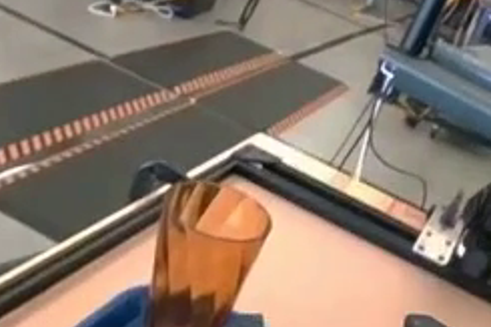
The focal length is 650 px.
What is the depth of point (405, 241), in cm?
91.7
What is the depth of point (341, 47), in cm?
510.3
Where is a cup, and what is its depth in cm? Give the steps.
Location: (215, 223)
Endpoints: (155, 260), (235, 298)
Size in the image = sqrt((235 - 155)^2 + (298 - 260)^2) = 89 px
True size: about 7.4 cm
Distance from the camera = focal length * true size / size in the image = 650 * 7.4 / 89 = 54.0 cm
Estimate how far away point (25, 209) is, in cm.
216.9
